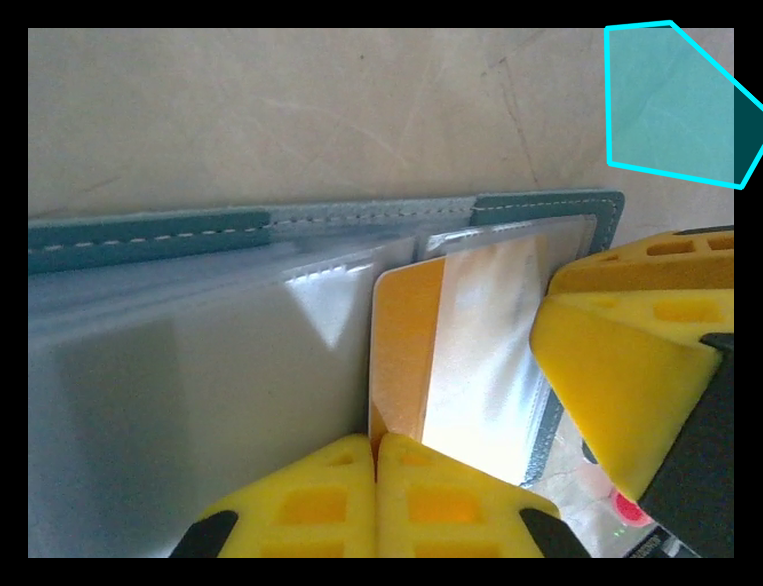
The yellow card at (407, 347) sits 9 cm from the camera.
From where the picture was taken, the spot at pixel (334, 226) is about 8 cm away.
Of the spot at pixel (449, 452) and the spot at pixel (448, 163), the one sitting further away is the spot at pixel (449, 452).
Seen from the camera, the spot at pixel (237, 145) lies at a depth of 6 cm.
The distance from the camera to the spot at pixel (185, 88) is 6 cm.
